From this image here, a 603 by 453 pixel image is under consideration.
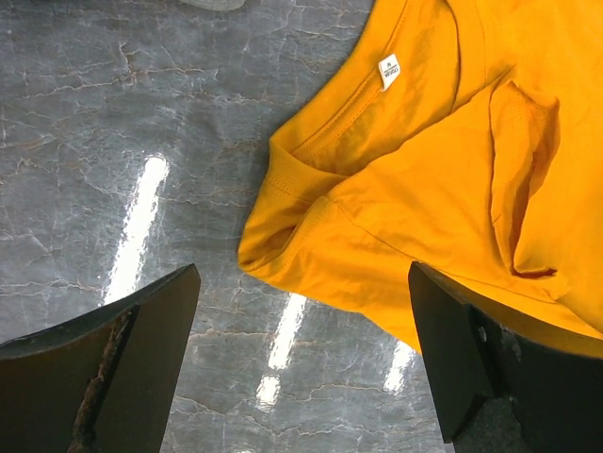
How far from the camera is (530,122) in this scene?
243 mm

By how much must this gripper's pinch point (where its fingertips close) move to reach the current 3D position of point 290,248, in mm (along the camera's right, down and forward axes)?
(-7, -7, 56)

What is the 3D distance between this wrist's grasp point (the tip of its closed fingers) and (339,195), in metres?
0.074

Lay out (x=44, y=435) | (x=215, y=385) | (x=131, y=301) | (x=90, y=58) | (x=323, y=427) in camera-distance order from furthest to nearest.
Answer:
(x=323, y=427) > (x=215, y=385) > (x=90, y=58) > (x=131, y=301) > (x=44, y=435)

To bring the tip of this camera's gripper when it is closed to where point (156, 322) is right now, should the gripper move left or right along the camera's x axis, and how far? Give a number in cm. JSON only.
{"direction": "left", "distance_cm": 4.3}

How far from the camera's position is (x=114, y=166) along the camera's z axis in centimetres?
19.9

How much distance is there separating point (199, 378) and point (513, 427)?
0.644 feet

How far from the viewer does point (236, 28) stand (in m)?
0.202

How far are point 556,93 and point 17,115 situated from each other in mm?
327

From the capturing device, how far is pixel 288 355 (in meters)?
0.241

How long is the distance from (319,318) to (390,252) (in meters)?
0.063

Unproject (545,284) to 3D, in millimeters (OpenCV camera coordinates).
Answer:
(175, 41, 268)

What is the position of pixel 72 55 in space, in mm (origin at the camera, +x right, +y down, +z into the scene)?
(-119, -88, 186)

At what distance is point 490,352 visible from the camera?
0.085 meters

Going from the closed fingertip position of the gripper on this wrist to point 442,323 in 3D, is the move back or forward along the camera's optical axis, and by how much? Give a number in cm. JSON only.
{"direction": "back", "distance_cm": 3.5}

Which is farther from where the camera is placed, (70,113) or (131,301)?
(70,113)

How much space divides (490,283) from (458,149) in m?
0.097

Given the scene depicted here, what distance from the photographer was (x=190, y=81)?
0.659 feet

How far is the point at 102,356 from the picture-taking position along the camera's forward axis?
0.263 ft

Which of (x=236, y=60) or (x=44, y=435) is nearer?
(x=44, y=435)

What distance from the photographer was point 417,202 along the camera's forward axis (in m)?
0.234

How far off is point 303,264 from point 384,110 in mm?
104

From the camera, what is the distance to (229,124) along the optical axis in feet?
0.686

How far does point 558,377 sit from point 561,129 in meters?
0.252

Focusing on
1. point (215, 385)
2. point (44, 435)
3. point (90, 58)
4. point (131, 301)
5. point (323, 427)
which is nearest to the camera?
point (44, 435)

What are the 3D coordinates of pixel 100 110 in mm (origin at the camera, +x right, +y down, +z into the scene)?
(-109, -62, 193)

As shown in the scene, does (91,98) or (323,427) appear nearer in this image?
(91,98)
